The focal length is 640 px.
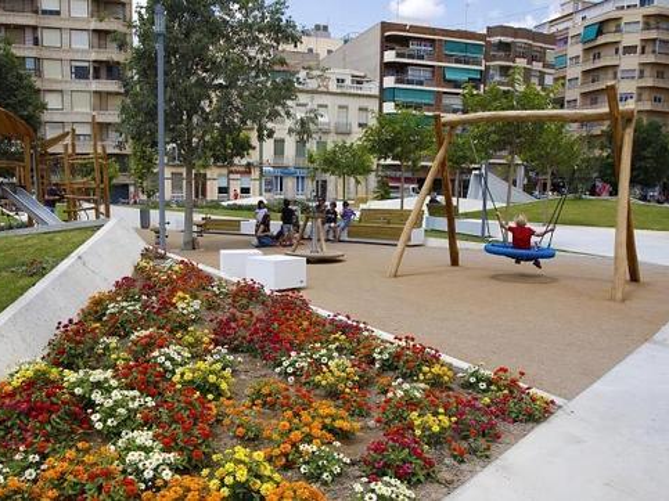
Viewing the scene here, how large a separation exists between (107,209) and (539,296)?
1068 centimetres

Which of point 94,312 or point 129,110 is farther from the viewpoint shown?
point 129,110

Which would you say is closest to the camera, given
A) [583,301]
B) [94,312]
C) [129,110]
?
[94,312]

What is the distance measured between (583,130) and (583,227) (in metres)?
45.7

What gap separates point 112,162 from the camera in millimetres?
51451

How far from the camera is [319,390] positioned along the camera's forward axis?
6.16 metres

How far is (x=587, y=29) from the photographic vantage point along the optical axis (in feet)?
243

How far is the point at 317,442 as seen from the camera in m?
4.68

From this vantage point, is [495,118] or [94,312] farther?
[495,118]

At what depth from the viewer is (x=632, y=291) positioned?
1233cm

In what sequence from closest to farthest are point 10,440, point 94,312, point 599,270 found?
point 10,440, point 94,312, point 599,270

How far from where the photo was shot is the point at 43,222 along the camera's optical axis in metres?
13.6

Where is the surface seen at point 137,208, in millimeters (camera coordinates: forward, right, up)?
(34589, -10755, 2312)

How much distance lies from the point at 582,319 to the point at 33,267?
7936mm

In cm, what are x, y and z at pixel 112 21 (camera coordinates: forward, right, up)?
(5044, -1771, 1833)

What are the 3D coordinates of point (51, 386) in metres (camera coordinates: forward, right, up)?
(5.30, -2.39, -1.15)

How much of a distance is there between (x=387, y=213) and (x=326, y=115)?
127 feet

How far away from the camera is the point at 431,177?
13777 millimetres

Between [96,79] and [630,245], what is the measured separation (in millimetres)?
49172

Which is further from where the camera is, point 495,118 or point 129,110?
point 129,110

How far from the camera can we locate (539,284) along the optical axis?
1310cm

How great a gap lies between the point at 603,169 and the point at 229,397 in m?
59.4

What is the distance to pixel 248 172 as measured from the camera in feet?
193
